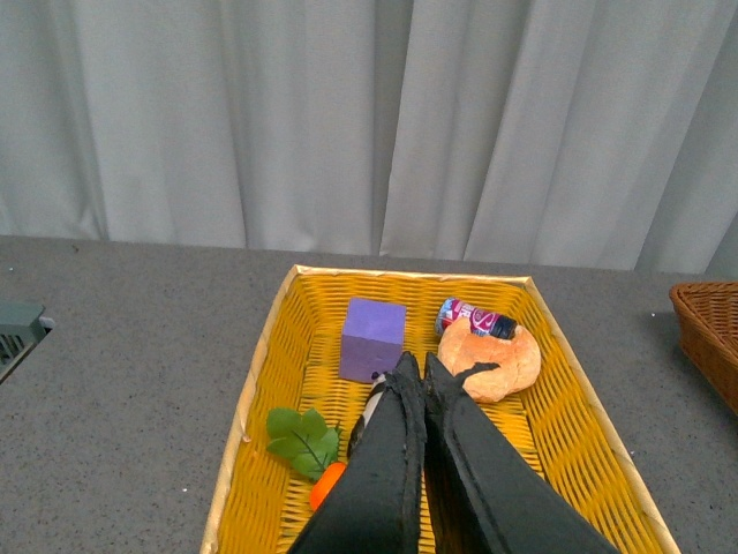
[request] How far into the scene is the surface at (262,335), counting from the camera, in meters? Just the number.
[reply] 0.425
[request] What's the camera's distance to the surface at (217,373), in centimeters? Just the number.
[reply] 47.5
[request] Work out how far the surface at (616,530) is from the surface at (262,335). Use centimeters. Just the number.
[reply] 31.6
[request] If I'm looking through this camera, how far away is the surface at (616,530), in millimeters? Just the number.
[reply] 315
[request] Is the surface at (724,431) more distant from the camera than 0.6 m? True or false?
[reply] False
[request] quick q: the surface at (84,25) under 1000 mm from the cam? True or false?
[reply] True
